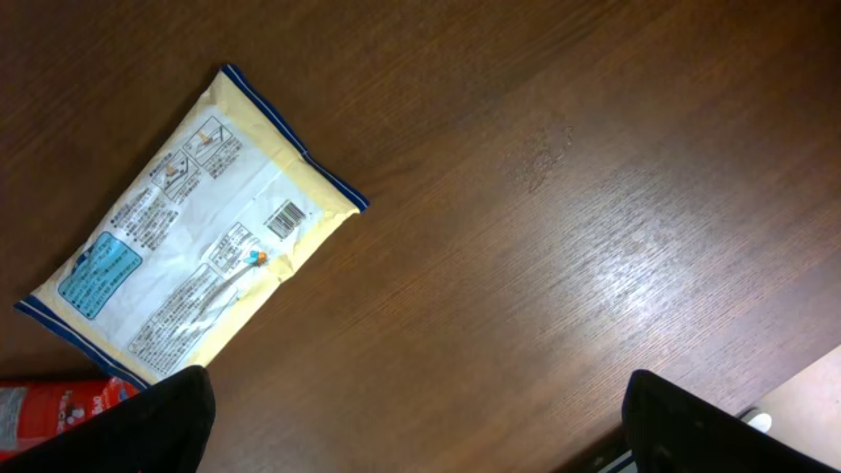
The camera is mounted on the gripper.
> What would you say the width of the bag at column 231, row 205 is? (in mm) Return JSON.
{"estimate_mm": 124}
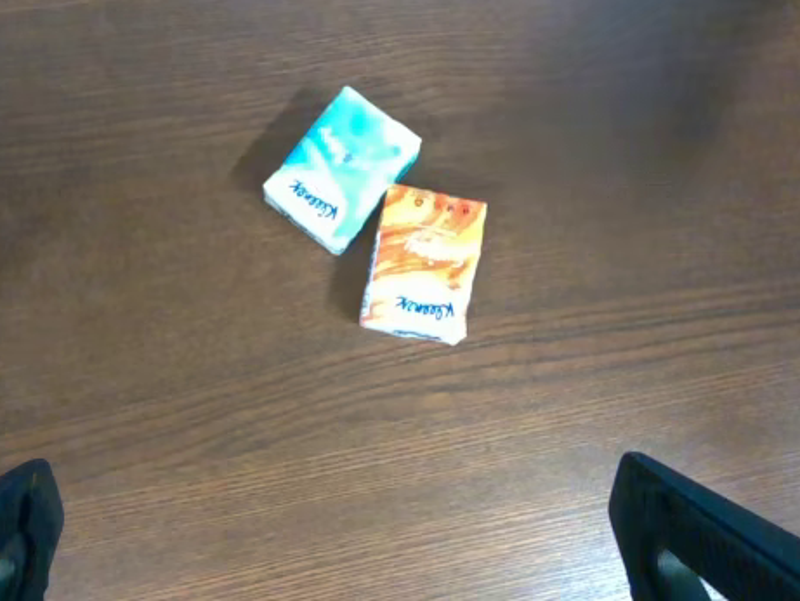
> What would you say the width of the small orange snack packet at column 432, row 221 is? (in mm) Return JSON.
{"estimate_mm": 51}
